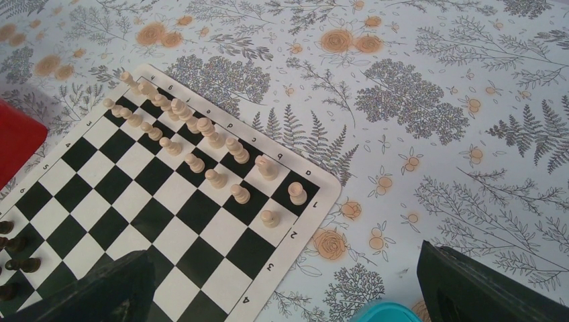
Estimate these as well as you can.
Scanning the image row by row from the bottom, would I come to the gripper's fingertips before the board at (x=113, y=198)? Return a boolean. true
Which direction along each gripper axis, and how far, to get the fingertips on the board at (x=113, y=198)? left by 8.1 in, down by 4.2 in, forward by 8.1 in
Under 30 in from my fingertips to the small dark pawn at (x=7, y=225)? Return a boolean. true
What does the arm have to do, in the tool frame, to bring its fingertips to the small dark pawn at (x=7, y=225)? left by 13.2 in, down by 5.4 in, forward by 7.5 in
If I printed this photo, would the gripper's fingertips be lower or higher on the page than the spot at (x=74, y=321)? higher
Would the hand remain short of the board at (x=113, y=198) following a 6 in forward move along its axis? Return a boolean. true
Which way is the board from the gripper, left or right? left
